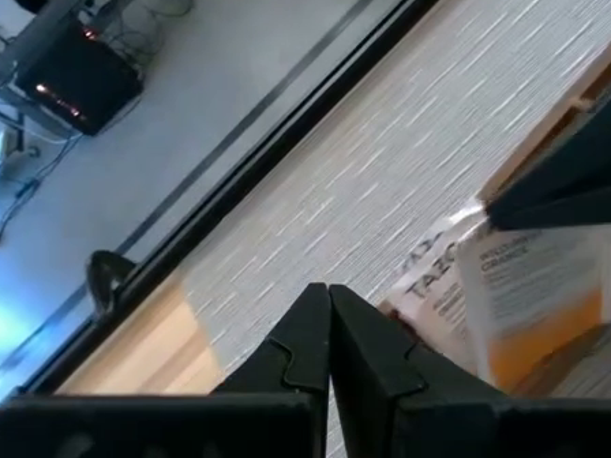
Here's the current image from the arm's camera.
How far into the scene is the spot at (124, 101), counting from the camera?

The spot at (124, 101) is at a depth of 8.4 ft.

In the actual world, the spot at (127, 169) is how far from the spot at (17, 205)?

The estimated distance from the spot at (17, 205) to the spot at (127, 169) is 3.4 ft.

Does the camera see the spot at (127, 169) at a greater distance than the spot at (62, 375)? True or false?

true

Checking: how far is the spot at (113, 135) from my camera right now?

In this image, the depth of the spot at (113, 135) is roughly 8.1 ft.

Tell me the distance between the spot at (124, 101) and the spot at (285, 6).

Going straight from the spot at (124, 101) to the spot at (285, 6) covers 3.6 ft.

Can you see whether the spot at (17, 205) or the spot at (285, 6) is farther from the camera?

Comparing the spot at (17, 205) with the spot at (285, 6), the object at greater depth is the spot at (17, 205).

